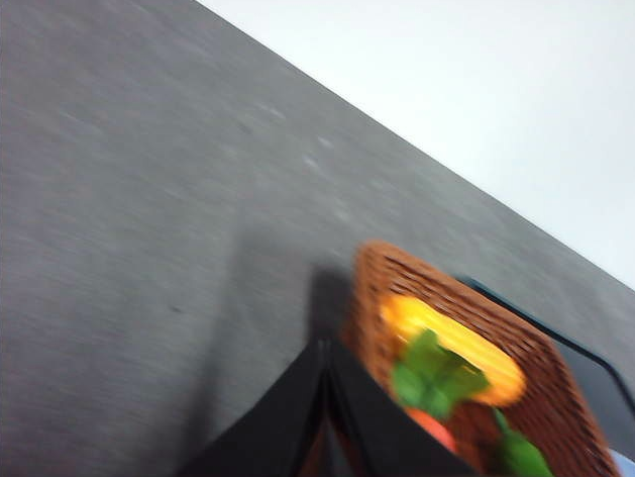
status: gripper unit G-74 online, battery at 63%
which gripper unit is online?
the gripper unit that's online is G-74.
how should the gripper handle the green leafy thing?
gently, with a light grip
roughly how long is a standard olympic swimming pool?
50 metres
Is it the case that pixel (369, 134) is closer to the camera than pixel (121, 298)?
Nope.
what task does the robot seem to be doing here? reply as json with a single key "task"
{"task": "picking items from or placing items into a basket"}
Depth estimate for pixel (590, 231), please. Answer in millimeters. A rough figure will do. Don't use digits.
Nine hundred seven millimetres.
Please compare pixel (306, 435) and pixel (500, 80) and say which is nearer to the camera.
Pixel (306, 435).
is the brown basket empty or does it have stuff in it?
has stuff in it
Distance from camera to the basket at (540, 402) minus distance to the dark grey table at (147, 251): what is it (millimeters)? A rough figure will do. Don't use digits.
Fifty-six millimetres.
